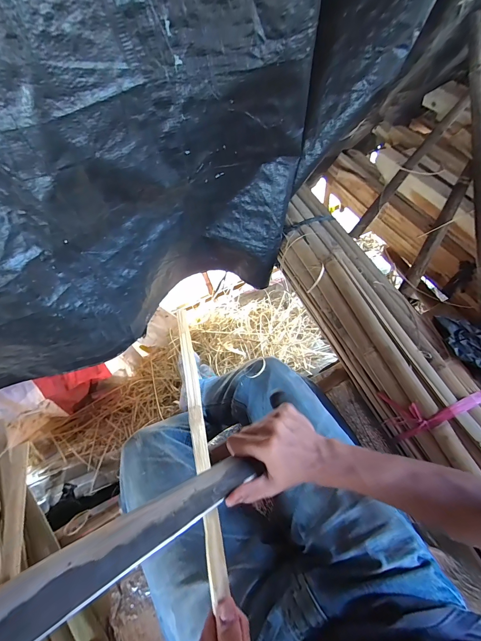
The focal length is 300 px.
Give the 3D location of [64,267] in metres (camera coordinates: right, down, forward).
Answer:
(-0.321, -0.098, 0.548)

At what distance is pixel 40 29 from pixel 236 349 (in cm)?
99.1

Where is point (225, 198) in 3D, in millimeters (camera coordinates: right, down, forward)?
(-33, -284, 681)

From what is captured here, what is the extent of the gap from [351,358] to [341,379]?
8.3 centimetres

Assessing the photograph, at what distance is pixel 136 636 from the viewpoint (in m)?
0.474

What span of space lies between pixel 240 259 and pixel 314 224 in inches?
8.26

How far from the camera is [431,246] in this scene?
637 millimetres

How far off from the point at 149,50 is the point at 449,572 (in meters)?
0.914

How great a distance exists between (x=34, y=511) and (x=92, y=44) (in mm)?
734

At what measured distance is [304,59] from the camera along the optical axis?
0.429 meters

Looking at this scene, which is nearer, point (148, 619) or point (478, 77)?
point (148, 619)

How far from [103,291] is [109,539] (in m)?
0.470

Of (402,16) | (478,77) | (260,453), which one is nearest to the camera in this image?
(260,453)

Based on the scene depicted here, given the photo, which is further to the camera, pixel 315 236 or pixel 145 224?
pixel 315 236

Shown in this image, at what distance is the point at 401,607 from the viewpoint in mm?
355

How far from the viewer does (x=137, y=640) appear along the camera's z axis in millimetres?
471

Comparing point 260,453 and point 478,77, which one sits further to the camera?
point 478,77

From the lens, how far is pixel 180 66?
0.401 m

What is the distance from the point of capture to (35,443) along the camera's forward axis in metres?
1.061

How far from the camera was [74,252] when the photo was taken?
543 mm

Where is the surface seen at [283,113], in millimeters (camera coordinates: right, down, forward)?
(74, -357, 499)

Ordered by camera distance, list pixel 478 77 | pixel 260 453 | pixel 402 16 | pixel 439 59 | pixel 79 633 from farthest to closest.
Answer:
pixel 439 59 → pixel 478 77 → pixel 79 633 → pixel 402 16 → pixel 260 453

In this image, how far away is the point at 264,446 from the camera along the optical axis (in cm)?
34.9
